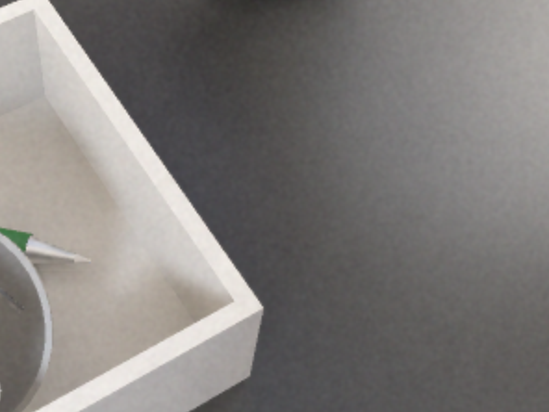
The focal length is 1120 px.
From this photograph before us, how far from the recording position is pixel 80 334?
0.53 m

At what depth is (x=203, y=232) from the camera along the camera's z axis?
0.48 metres

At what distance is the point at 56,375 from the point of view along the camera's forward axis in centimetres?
52.2

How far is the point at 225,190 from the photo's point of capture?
58.6 cm

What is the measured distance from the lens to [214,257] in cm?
48.0
